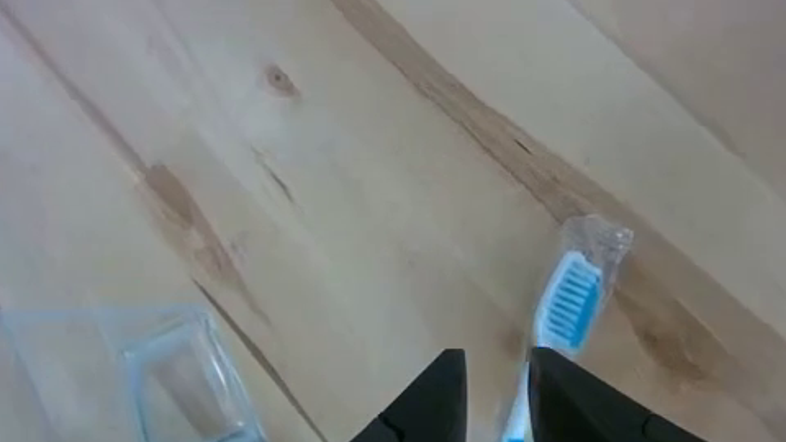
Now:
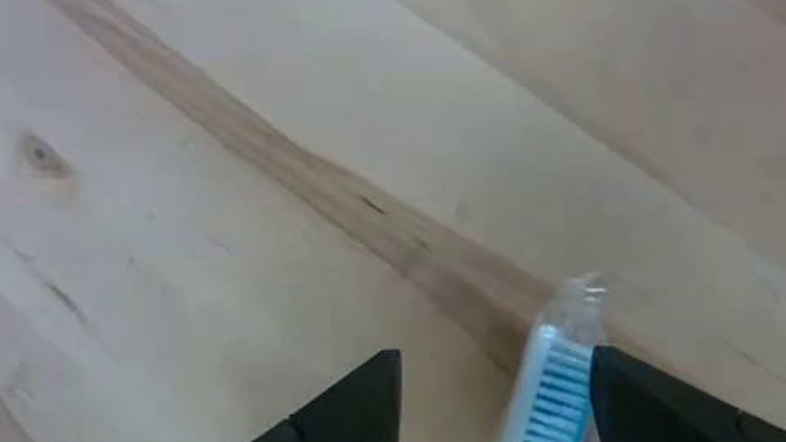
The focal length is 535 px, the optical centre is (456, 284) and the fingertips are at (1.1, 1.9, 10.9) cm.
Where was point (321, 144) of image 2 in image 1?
[492, 98]
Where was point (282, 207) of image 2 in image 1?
[455, 140]
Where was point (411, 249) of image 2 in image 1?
[546, 182]
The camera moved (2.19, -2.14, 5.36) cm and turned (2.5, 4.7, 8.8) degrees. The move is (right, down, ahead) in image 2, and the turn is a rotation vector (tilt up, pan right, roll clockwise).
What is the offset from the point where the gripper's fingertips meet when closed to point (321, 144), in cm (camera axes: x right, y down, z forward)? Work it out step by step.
Same point in image 1: (492, 98)
Lens distortion: small
Without the rotation = (492, 98) rotated by (-2.5, -4.7, -8.8) degrees = (421, 124)
Shift in x = 421 - 321 = 100 px
Pixels from centre = 421 - 456 = -35 px
Depth = (focal length * move right - pixels from centre * move ahead) / shift = (535 * 2.19 - (-35) * 5.36) / 100 = (1171.65 - (-187.6)) / 100 = 1359.25 / 100 = 13.6 cm
Right of the camera = (x - centre x) * depth / focal length = (321 - 456) * 13.6 / 535 = -3.4 cm
Down from the camera = (y - centre y) * depth / focal length = (144 - 284) * 13.6 / 535 = -3.6 cm
From the fingertips = (right, down, depth) - fingertips = (-3.4, -3.6, 13.6) - (1.1, 1.9, 10.9) = (-4.5, -5.5, 2.7) cm
Would the fingertips close on that exact spot? no
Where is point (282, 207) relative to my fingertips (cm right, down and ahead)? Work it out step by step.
Same point in image 1: (455, 140)
Lens distortion: small
Without the rotation = (455, 140) rotated by (-2.5, -4.7, -8.8) degrees = (391, 169)
Shift in x = 391 - 282 = 109 px
Pixels from centre = 391 - 456 = -65 px
Depth = (focal length * move right - pixels from centre * move ahead) / shift = (535 * 2.19 - (-65) * 5.36) / 109 = (1171.65 - (-348.4)) / 109 = 1520.05 / 109 = 13.9 cm
Right of the camera = (x - centre x) * depth / focal length = (282 - 456) * 13.9 / 535 = -4.5 cm
Down from the camera = (y - centre y) * depth / focal length = (207 - 284) * 13.9 / 535 = -2.0 cm
From the fingertips = (right, down, depth) - fingertips = (-4.5, -2.0, 13.9) - (1.1, 1.9, 10.9) = (-5.6, -3.9, 3.0) cm
Would the fingertips close on that exact spot? no
